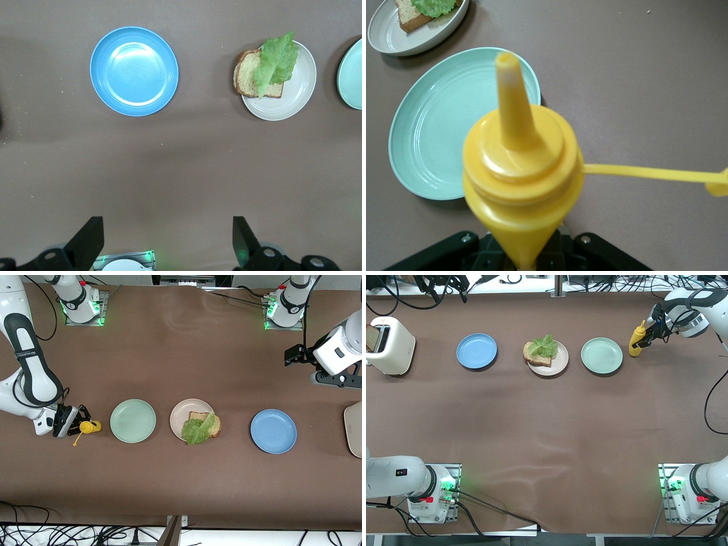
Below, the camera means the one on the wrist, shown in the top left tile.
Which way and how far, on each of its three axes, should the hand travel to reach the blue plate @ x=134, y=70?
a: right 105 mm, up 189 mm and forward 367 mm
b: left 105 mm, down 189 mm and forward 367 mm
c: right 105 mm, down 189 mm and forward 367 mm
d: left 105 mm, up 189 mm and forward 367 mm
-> d
